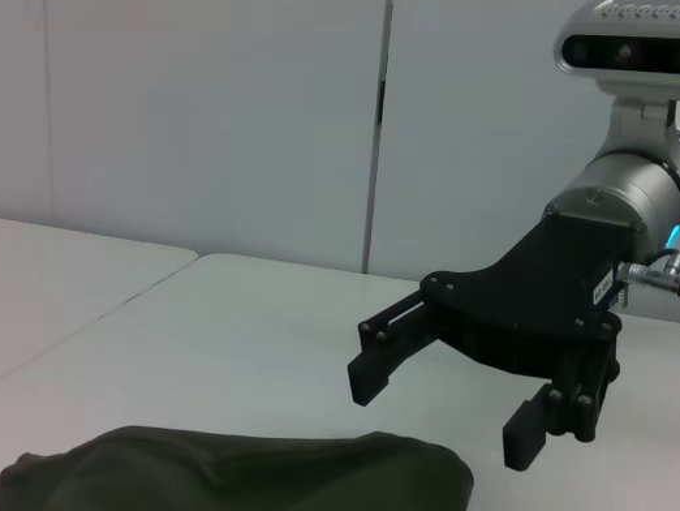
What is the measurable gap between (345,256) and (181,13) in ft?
0.940

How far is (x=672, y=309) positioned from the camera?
75.0cm

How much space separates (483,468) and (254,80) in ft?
1.494

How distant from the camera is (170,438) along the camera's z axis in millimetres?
453

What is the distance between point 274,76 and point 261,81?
1.5 cm

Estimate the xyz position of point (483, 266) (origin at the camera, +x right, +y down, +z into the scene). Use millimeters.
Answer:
(138, 11, 773)

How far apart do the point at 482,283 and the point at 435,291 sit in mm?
21

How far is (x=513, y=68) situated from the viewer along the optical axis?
713 millimetres

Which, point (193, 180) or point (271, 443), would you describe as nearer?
point (271, 443)

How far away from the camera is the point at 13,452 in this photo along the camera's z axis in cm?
44.7

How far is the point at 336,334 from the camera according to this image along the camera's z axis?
64.3 centimetres

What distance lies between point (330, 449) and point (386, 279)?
35.4 centimetres

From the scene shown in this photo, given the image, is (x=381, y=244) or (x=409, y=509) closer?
(x=409, y=509)

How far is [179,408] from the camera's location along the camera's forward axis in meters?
0.506

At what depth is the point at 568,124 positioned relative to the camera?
28.15 inches

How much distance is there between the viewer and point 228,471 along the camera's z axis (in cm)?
42.6

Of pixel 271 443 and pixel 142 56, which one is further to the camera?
pixel 142 56

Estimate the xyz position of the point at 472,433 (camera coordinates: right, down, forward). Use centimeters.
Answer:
(8.4, 11.3, 50.8)

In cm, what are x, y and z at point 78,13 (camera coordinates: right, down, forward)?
(-26.3, -24.3, 79.6)

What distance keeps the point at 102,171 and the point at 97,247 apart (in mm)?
87

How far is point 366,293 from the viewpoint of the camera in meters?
0.741
